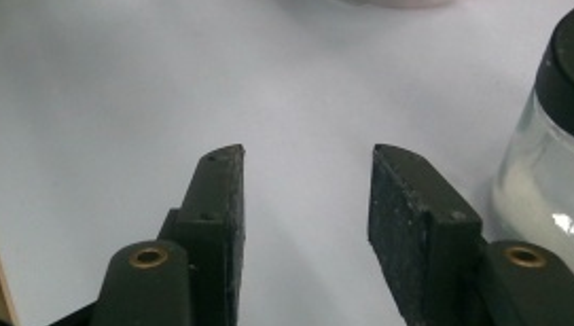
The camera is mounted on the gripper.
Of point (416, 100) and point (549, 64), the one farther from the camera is point (416, 100).
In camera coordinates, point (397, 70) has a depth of 0.21m.
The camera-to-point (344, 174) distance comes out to 0.19m.
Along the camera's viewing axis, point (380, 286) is 0.17m out.
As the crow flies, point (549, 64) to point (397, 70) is 0.11m.
